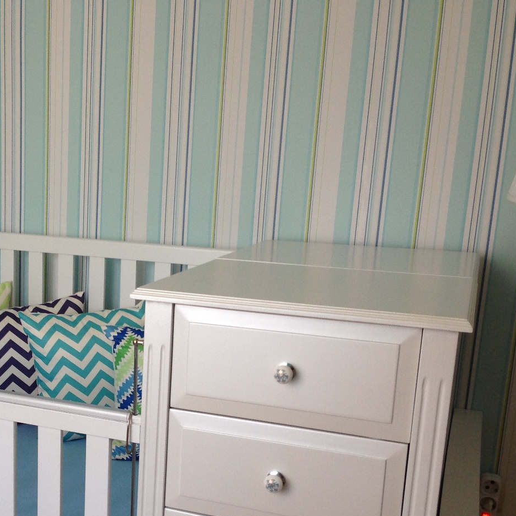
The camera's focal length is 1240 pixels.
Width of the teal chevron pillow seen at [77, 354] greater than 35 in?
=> no
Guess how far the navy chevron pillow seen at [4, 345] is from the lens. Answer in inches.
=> 133.9 in
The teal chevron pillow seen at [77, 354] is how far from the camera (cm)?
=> 328.2 cm
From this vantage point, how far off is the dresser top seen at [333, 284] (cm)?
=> 264.2 cm
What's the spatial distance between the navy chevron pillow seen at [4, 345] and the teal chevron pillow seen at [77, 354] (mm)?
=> 238 mm
